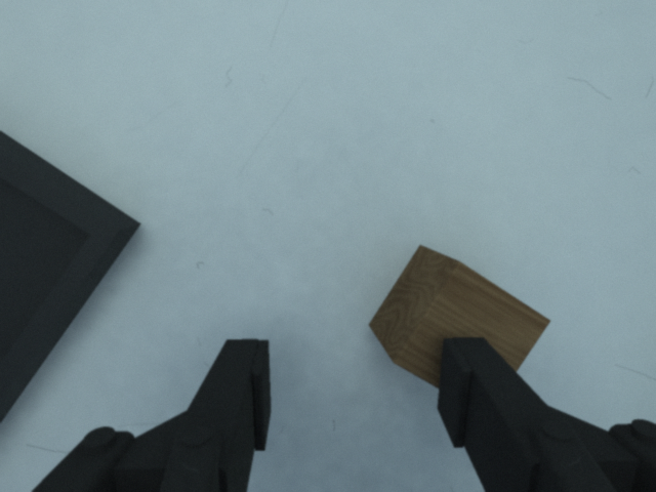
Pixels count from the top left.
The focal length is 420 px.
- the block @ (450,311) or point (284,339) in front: block @ (450,311)
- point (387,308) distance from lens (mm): 133
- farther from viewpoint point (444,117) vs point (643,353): point (643,353)
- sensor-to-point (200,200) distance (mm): 128
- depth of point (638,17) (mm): 137
